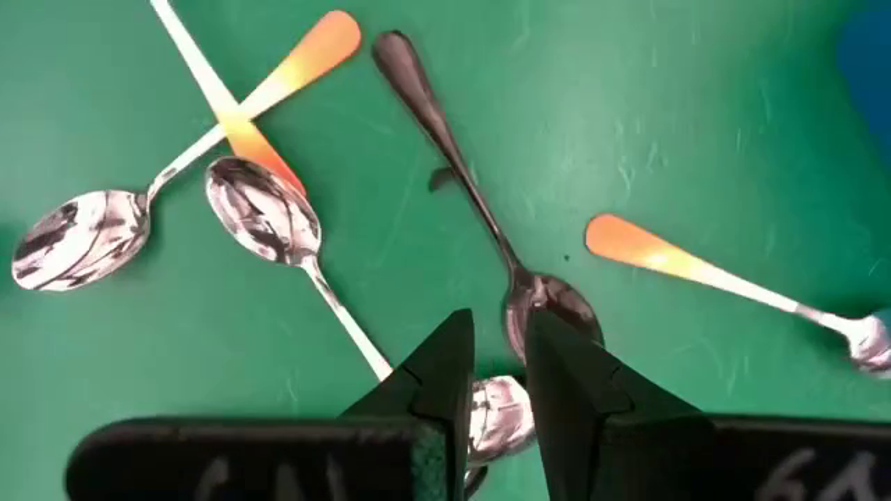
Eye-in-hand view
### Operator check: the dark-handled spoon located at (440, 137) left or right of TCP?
left

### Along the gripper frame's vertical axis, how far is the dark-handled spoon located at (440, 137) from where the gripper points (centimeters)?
up: 3.3 centimeters

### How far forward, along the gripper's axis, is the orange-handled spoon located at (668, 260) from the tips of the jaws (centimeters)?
9.6 centimeters

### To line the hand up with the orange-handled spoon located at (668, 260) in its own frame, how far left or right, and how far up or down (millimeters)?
right: 90 millimeters, then down: 20 millimeters

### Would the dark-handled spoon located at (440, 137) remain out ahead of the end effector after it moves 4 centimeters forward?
yes

